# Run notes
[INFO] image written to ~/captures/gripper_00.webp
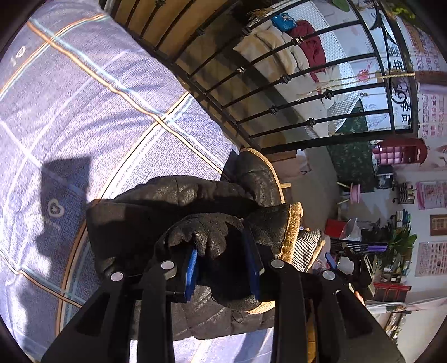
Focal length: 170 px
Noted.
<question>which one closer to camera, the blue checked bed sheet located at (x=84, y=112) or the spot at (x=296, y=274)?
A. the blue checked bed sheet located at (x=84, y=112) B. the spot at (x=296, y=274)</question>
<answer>B</answer>
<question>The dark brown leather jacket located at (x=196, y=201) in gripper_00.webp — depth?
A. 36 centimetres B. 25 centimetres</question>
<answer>B</answer>
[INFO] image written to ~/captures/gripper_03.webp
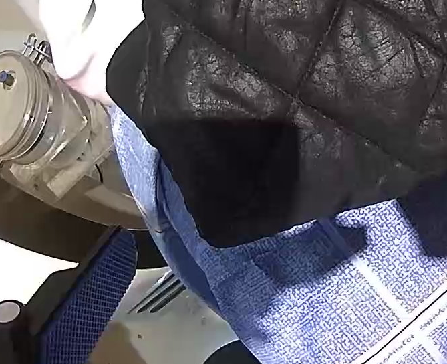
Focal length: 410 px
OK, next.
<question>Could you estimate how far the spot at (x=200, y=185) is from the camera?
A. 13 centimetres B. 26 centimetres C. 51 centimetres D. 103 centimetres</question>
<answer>B</answer>
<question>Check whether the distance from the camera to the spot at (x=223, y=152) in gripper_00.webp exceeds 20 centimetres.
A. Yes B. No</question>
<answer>A</answer>
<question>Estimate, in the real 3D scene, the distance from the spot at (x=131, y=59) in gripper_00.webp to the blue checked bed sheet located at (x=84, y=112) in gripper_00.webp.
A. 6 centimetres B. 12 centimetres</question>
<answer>B</answer>
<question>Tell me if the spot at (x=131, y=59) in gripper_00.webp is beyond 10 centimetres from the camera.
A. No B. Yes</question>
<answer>B</answer>
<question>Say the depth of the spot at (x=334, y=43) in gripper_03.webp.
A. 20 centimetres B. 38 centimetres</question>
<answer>A</answer>
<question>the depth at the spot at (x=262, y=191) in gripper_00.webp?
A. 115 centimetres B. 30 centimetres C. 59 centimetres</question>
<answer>B</answer>
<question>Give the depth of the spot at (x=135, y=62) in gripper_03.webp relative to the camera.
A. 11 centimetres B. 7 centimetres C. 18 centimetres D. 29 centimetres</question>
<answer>D</answer>
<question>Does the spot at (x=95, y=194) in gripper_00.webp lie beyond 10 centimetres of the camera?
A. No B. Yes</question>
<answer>B</answer>
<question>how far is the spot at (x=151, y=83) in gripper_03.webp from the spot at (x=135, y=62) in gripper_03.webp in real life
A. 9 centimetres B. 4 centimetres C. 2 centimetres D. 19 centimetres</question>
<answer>B</answer>
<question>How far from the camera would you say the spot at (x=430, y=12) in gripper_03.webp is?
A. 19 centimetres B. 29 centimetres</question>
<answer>A</answer>
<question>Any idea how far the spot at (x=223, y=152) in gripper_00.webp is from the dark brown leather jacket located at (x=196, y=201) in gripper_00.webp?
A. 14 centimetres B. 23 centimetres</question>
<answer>A</answer>
